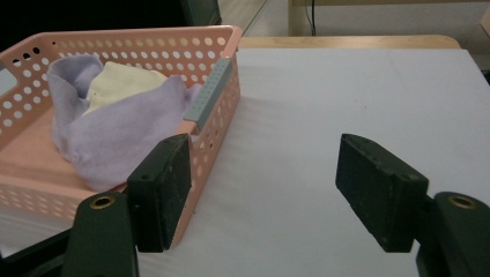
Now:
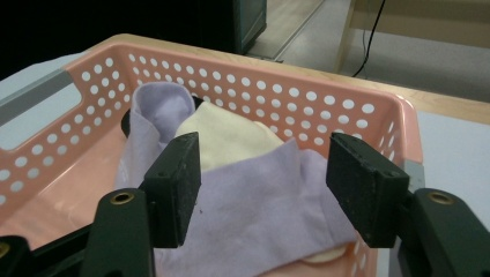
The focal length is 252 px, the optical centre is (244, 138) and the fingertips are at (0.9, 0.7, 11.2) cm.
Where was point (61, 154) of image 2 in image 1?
[8, 125]
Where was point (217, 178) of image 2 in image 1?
[117, 108]
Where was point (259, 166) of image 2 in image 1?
[149, 96]
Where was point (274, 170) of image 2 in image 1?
[162, 97]
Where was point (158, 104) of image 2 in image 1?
[78, 73]
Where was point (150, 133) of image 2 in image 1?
[65, 87]
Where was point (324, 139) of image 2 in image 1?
[207, 75]
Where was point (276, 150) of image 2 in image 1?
[163, 84]
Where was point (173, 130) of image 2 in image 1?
[90, 88]
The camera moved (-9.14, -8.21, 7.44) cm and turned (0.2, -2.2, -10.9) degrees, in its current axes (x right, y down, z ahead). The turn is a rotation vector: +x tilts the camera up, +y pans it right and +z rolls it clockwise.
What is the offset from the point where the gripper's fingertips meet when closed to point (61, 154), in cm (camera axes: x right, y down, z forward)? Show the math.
Same point in image 1: (8, 125)
Lens distortion: small
Corrected for the turn = (8, 125) rotated by (-0.2, 2.2, 10.9) degrees = (32, 84)
Parallax in y = 84 - 154 = -70 px
Pixels from centre = 84 - 138 = -54 px
Depth = (focal length * move down - pixels from centre * move ahead) / parallax = (252 * (-8.21) - (-54) * 7.44) / (-70) = (-2068.92 - (-401.76)) / (-70) = -1667.16 / (-70) = 23.8 cm
Right of the camera = (x - centre x) * depth / focal length = (61 - 244) * 23.8 / 252 = -17.3 cm
Down from the camera = (y - centre y) * depth / focal length = (154 - 138) * 23.8 / 252 = 1.5 cm
Offset = (right, down, depth) - fingertips = (-17.3, 1.5, 23.8) - (0.9, 0.7, 11.2) = (-18.2, 0.8, 12.6) cm
If I closed now, would that point be between the fingertips? no
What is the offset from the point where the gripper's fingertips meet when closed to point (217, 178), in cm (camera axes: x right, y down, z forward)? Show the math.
Same point in image 1: (117, 108)
Lens distortion: small
Corrected for the turn = (117, 108) rotated by (-0.2, 2.2, 10.9) degrees = (137, 87)
Parallax in y = 87 - 178 = -91 px
Pixels from centre = 87 - 138 = -51 px
Depth = (focal length * move down - pixels from centre * move ahead) / parallax = (252 * (-8.21) - (-51) * 7.44) / (-91) = (-2068.92 - (-379.44)) / (-91) = -1689.48 / (-91) = 18.6 cm
Right of the camera = (x - centre x) * depth / focal length = (217 - 244) * 18.6 / 252 = -2.0 cm
Down from the camera = (y - centre y) * depth / focal length = (178 - 138) * 18.6 / 252 = 3.0 cm
Offset = (right, down, depth) - fingertips = (-2.0, 3.0, 18.6) - (0.9, 0.7, 11.2) = (-2.9, 2.3, 7.4) cm
If I closed now, would that point be between the fingertips? no
